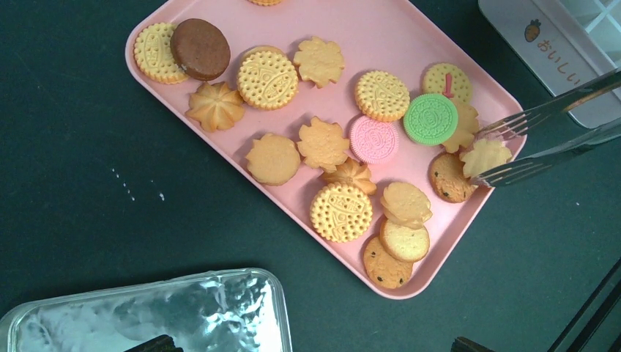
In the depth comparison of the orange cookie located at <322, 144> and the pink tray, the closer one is the orange cookie.
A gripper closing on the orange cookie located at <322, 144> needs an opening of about 1.5 inches.
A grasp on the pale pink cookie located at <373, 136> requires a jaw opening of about 1.7 inches.
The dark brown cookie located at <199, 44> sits 9.3 inches from the camera.
